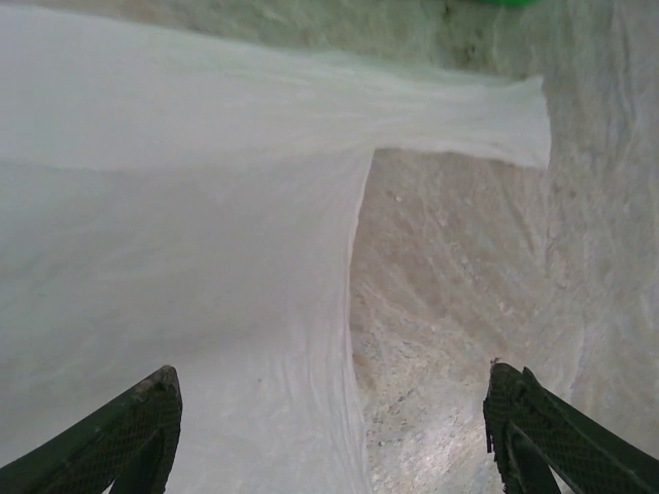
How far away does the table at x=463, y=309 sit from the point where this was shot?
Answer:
about 22.6 cm
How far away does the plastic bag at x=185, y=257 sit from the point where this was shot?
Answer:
about 19.2 cm
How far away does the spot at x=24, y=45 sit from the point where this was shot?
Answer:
about 19.4 cm
